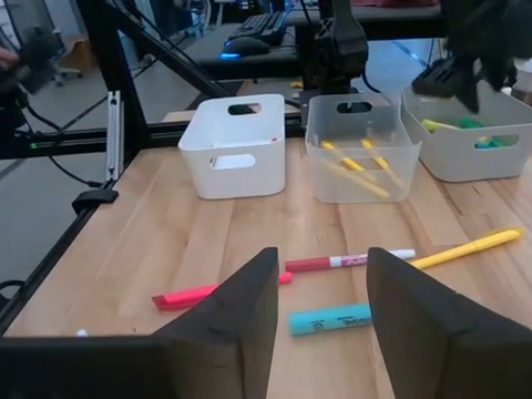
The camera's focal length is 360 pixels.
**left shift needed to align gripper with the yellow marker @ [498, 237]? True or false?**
false

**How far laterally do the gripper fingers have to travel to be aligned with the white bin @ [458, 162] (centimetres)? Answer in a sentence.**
Lining my fingers up with the white bin @ [458, 162] takes a sideways move of 20.1 centimetres to the right.

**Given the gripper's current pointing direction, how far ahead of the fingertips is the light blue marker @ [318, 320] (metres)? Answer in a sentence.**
Moving straight along its axis, the tool tip reaches the level of the light blue marker @ [318, 320] after 0.152 metres.

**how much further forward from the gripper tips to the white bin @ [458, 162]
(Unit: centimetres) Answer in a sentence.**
In the gripper's forward direction, the gap from the tips to the white bin @ [458, 162] measures 35.2 centimetres.

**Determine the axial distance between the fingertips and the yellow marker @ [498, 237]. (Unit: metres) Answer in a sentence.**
Along the tool axis, the yellow marker @ [498, 237] sits beyond the tool tip by 0.243 metres.

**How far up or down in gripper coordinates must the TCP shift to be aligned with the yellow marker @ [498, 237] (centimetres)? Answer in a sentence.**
The up/down move of the end effector in its own frame that lines it up with the yellow marker @ [498, 237] is 11.1 centimetres down.

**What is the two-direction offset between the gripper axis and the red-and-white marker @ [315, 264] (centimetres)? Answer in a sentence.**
To line the gripper up with the red-and-white marker @ [315, 264] in its own frame, it should move 1.3 centimetres to the right and 13.3 centimetres down.

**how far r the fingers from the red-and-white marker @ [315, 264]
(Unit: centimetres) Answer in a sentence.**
The Euclidean distance from the gripper fingertips to the red-and-white marker @ [315, 264] is 26.3 centimetres.

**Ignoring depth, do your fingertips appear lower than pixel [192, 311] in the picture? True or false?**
False.

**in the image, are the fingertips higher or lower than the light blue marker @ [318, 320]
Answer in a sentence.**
In the image, the fingertips appear higher than the light blue marker @ [318, 320].

